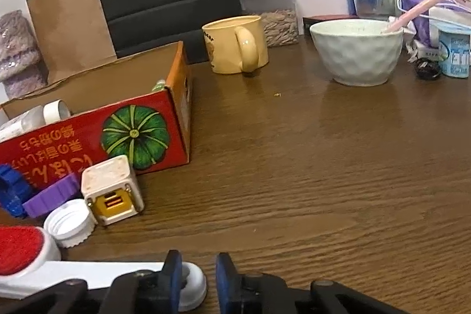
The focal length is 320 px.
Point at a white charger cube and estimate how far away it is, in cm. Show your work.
Position in the image: (111, 190)
Edge pixels: (85, 201), (137, 181)
Apparent span = √((137 - 85)² + (201 - 181)²) = 56 px
Actual span ≈ 4.0 cm
Depth = focal length × actual span / apparent span = 320 × 4.0 / 56 = 22.9 cm
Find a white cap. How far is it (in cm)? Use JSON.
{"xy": [69, 221], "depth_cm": 22.3}
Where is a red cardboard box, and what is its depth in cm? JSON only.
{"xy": [59, 158], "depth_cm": 26.9}
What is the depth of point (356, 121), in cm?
27.5
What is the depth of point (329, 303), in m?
0.076
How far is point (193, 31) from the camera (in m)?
0.547
